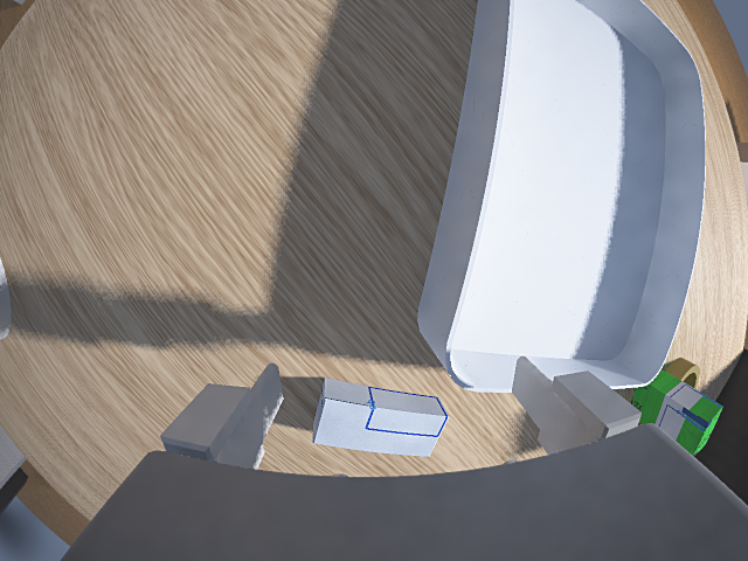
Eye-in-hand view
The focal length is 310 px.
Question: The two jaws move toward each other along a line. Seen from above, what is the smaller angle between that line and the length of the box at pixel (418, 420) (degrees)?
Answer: 17 degrees

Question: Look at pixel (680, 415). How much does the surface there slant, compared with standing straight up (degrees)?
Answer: 0 degrees

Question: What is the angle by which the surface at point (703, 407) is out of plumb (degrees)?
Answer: 0 degrees

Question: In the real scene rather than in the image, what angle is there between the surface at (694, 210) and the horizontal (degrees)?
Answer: 90 degrees

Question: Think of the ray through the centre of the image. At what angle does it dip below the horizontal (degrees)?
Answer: 75 degrees

